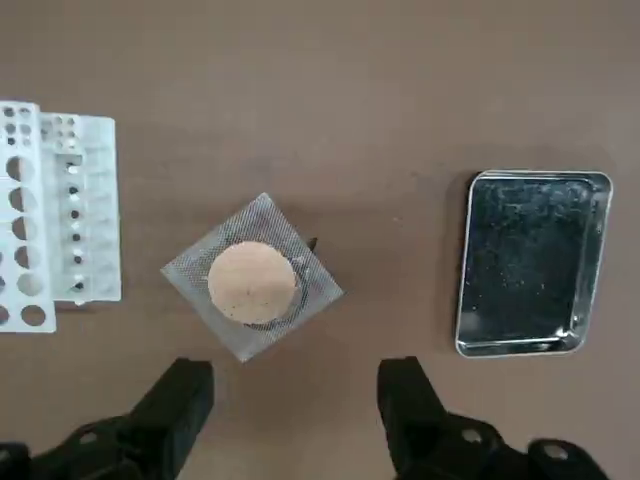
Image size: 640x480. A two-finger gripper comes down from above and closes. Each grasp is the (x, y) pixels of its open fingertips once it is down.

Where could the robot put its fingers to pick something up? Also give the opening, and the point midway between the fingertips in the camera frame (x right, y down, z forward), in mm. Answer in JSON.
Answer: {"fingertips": [[572, 259], [604, 258]], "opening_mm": 51, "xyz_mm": [380, 21, 549]}

